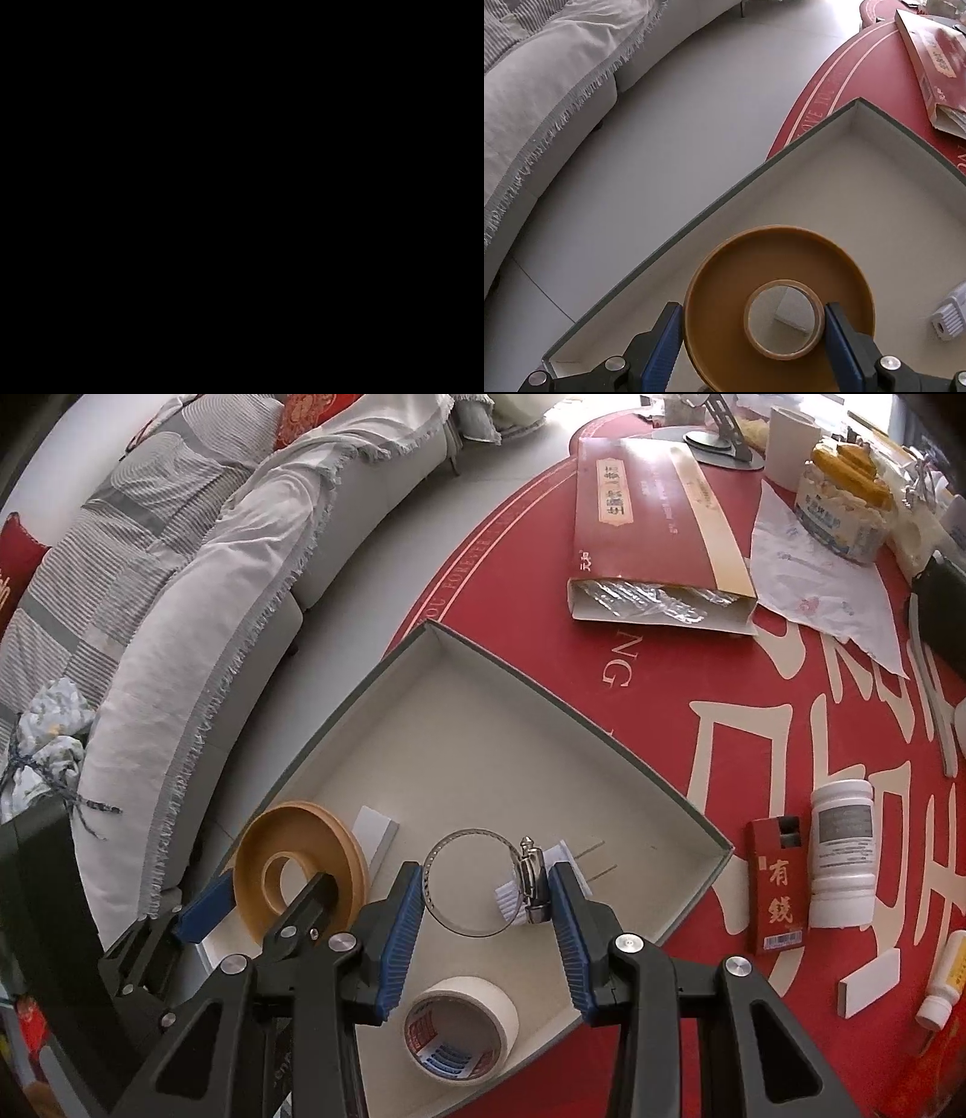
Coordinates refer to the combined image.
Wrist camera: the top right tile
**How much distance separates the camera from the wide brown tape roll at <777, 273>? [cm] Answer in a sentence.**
The estimated depth of the wide brown tape roll at <777, 273> from the camera is 11.2 cm.

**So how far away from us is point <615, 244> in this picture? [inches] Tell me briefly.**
The depth of point <615, 244> is 27.6 in.

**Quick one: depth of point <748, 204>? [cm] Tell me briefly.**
The range from the camera to point <748, 204> is 17.8 cm.

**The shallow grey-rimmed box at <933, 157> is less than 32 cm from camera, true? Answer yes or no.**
Yes

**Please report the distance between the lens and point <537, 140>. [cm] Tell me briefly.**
The range from the camera to point <537, 140> is 54.8 cm.

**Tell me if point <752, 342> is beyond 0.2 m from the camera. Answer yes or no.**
No

